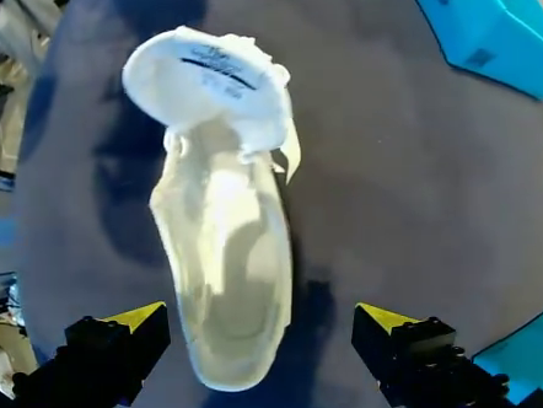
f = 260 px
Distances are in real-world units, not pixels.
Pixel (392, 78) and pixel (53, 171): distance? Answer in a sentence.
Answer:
The direct distance between pixel (392, 78) and pixel (53, 171) works out to 43.7 centimetres.
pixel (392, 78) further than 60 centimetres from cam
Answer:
No
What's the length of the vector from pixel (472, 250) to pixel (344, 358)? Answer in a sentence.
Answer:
Taking depth into account, pixel (472, 250) and pixel (344, 358) are 20.0 centimetres apart.
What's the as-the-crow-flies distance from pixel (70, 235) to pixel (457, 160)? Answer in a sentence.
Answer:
In the real scene, pixel (70, 235) and pixel (457, 160) are separated by 47.0 centimetres, point to point.
